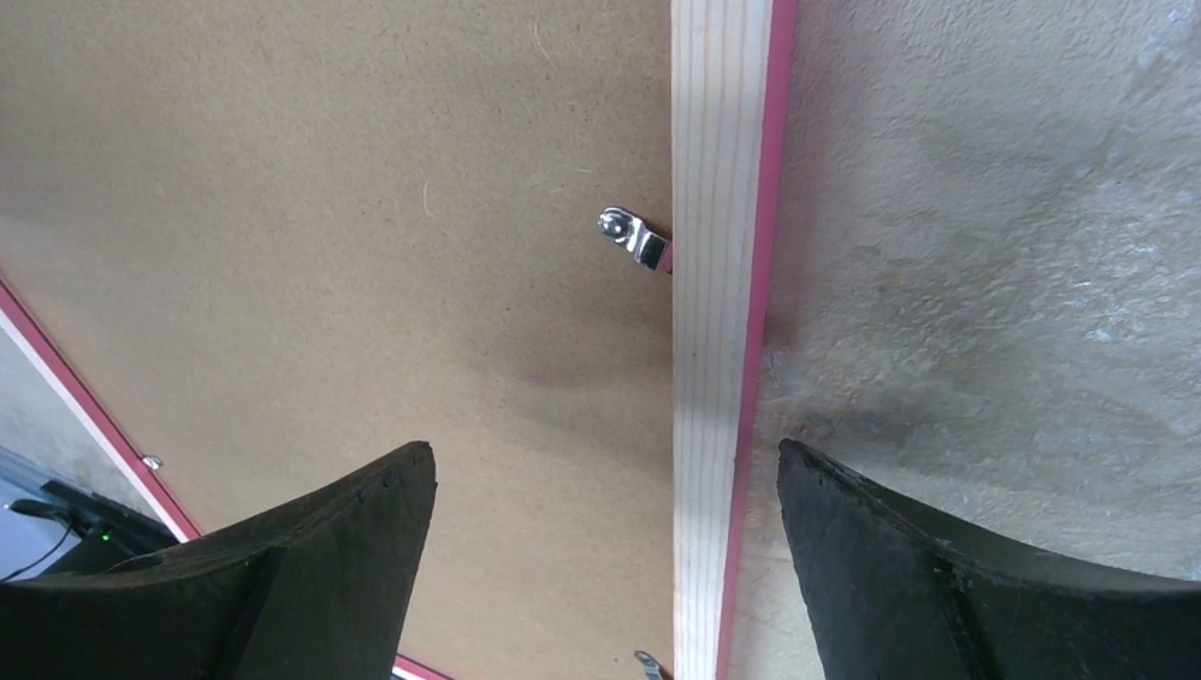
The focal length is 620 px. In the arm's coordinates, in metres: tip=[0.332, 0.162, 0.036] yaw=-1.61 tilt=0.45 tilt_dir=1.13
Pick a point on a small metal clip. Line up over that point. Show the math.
Small metal clip: at (628, 230)
Going straight down, the gripper lands at: (622, 426)
Offset right in the image ≈ 0.002 m
Offset up in the image ≈ 0.055 m
Image right, in the arm's axes = (cos(yaw), sin(yaw)) = (cos(-1.61), sin(-1.61)) = (-0.039, -0.999)
Image up, in the arm's axes = (-sin(yaw), cos(yaw)) = (0.999, -0.039)
Move = offset right * image right + offset up * image up = 0.002 * (-0.039, -0.999) + 0.055 * (0.999, -0.039) = (0.055, -0.004) m
Goal = tip + move = (0.332, 0.162) + (0.055, -0.004) = (0.387, 0.158) m
Distance to move = sqrt(0.055^2 + (-0.004)^2) = 0.055 m
Already lined up (within 0.02 m)? 0.055 >= 0.02, so no
